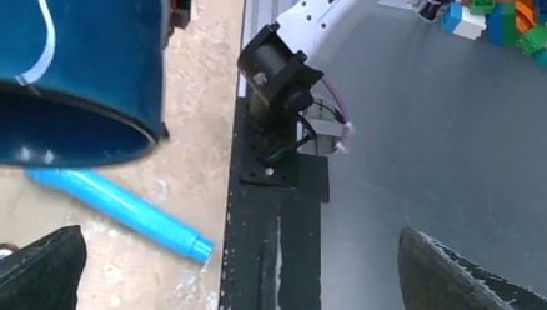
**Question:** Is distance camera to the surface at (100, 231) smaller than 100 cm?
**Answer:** Yes.

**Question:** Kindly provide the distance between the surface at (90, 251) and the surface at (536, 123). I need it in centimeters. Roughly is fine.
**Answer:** It's about 66 cm.

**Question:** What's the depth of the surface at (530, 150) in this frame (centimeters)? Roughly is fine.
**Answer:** The camera is 78 cm from the surface at (530, 150).

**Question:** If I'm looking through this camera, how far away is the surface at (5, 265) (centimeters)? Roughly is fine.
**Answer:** Approximately 11 cm.

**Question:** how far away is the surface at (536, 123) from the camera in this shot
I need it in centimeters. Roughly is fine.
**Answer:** Its depth is about 81 cm.

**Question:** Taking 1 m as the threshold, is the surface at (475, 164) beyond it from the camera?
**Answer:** No.

